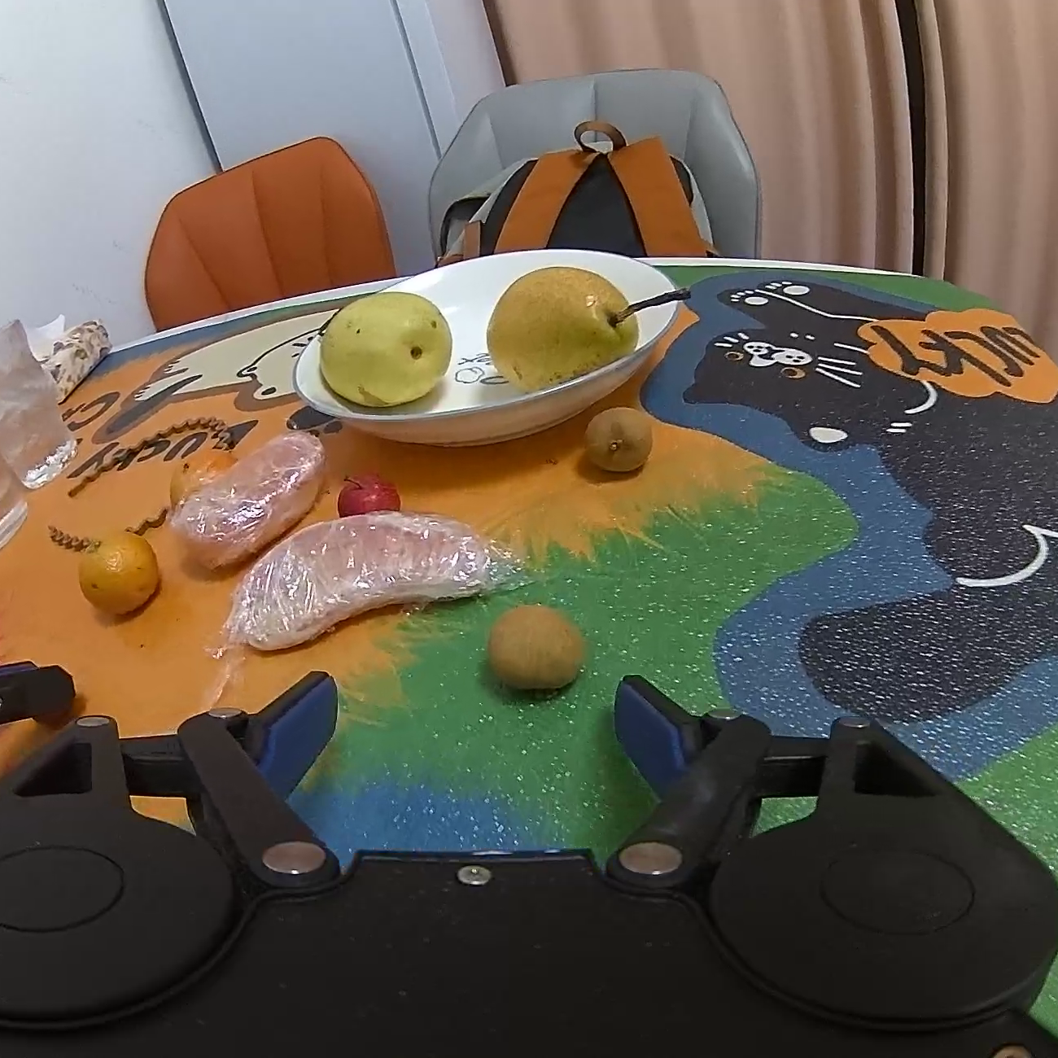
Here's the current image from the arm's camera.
1. Give your best guess for how wide the small round brown fruit is. I need it in inches.
roughly 1.1 in
2. Quick one: depth of the small round brown fruit? I need it in inches.
Close to 6.7 in.
3. What is the distance between the white bowl at column 456, row 427 and the small round brown fruit at column 534, row 649, measured point to point? I need it in inches.
Looks like 4.2 in.
